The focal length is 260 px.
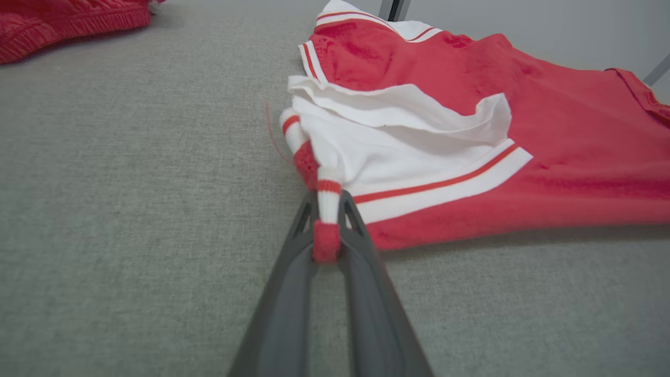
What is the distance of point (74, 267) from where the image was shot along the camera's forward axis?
0.101 meters

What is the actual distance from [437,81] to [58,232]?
268 millimetres

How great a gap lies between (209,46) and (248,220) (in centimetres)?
18.6

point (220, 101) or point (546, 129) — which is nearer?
point (220, 101)

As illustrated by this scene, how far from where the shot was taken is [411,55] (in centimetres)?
24.3

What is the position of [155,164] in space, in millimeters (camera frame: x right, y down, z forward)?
(-97, -9, 137)

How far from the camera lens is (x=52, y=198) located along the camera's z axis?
11.7 cm

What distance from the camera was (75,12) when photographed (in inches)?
7.38

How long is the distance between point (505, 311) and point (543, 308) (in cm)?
2.3

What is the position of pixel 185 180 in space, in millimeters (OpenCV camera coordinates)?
(-79, 0, 134)

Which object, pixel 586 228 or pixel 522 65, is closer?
pixel 586 228

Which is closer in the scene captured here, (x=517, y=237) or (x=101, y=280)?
(x=101, y=280)

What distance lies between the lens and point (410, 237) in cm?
12.3

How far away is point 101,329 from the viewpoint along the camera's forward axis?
0.301 feet

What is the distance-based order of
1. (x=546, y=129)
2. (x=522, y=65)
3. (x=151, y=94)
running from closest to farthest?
1. (x=151, y=94)
2. (x=546, y=129)
3. (x=522, y=65)

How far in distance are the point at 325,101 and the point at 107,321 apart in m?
0.148

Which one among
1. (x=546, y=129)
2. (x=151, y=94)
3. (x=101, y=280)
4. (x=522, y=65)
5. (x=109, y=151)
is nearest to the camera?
(x=101, y=280)

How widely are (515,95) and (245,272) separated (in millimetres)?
265

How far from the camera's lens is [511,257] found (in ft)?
0.448

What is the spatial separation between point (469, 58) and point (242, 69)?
0.730ft

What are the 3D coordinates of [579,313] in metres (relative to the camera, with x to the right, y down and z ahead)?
(0.125, 0.069, 0.124)

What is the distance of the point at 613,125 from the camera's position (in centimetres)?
21.9

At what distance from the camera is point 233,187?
0.445 feet
